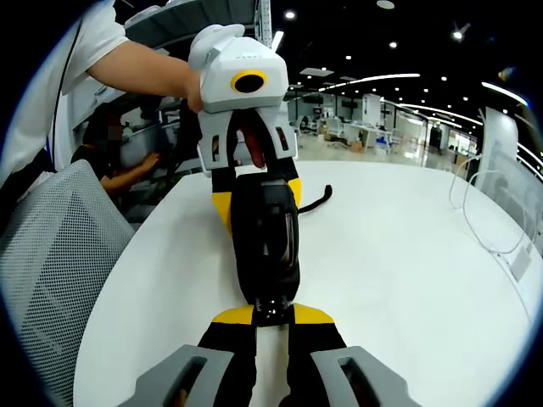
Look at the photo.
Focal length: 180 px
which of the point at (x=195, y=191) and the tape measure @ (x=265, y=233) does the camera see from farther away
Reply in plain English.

The point at (x=195, y=191).

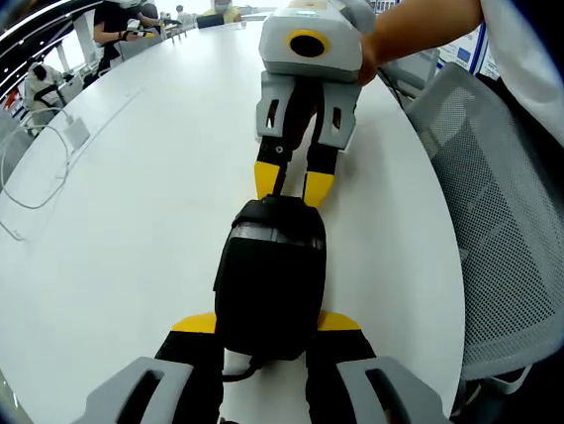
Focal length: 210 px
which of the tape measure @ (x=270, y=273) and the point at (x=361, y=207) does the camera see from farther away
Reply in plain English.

The point at (x=361, y=207).

